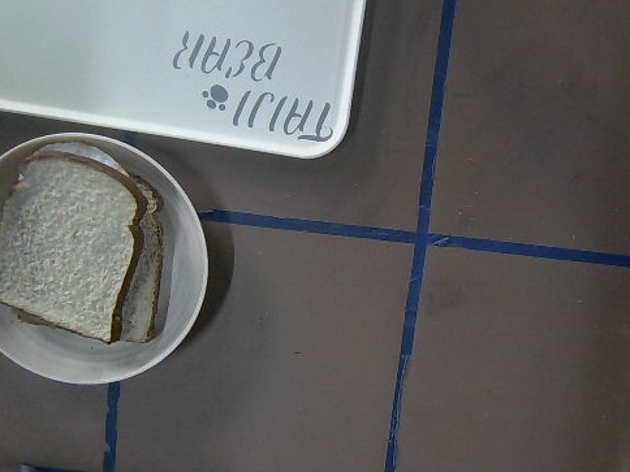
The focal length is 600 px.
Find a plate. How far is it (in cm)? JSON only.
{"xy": [55, 353], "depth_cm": 50.1}
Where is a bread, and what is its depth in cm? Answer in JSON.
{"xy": [69, 238], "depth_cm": 45.5}
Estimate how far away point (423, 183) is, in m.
0.501
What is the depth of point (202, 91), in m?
0.483
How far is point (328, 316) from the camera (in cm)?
51.3
